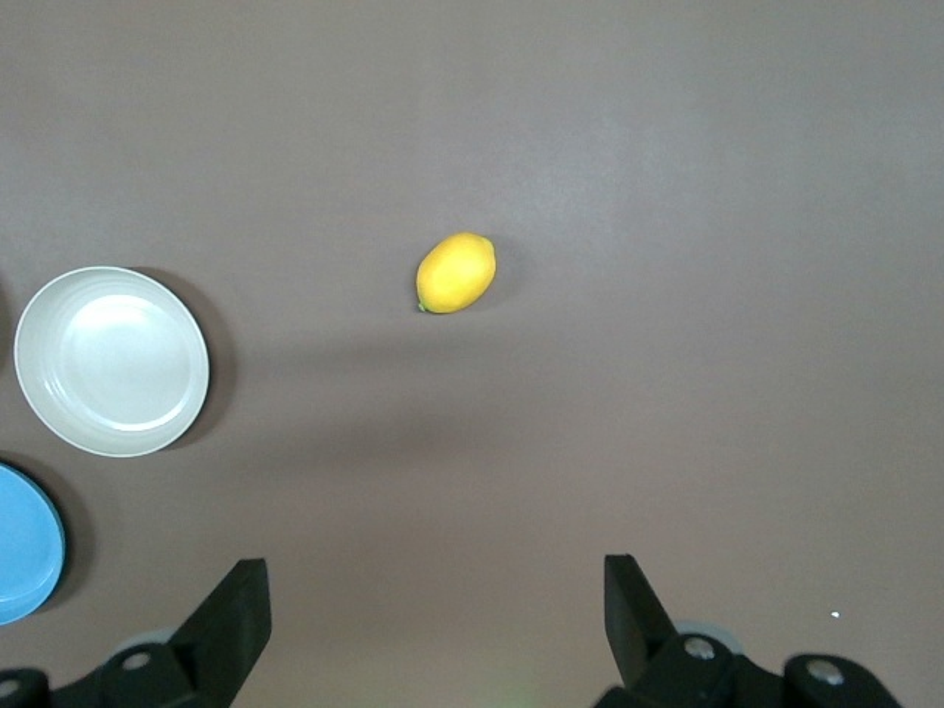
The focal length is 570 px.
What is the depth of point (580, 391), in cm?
60.6
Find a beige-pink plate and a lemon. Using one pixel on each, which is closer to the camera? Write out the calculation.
Beige-pink plate: at (112, 360), depth ≈ 59.9 cm
Lemon: at (456, 272), depth ≈ 52.0 cm
Compare the depths: 52.0 < 59.9
Closer to the camera: lemon
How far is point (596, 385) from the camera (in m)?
0.605
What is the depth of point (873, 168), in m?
0.564
